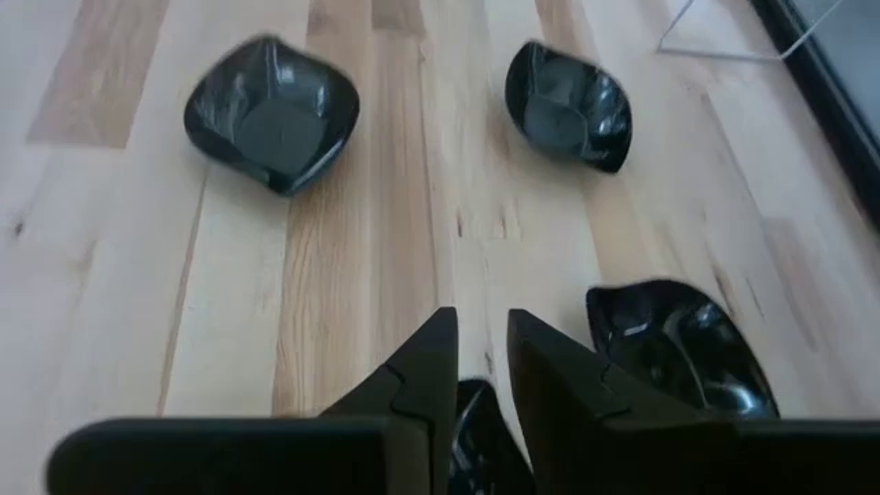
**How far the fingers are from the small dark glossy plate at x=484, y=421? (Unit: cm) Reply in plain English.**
The distance separating the small dark glossy plate at x=484, y=421 from the fingertips is 9.8 cm.

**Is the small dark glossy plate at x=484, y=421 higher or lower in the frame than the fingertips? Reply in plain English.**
In the frame, the small dark glossy plate at x=484, y=421 appears lower than the fingertips.

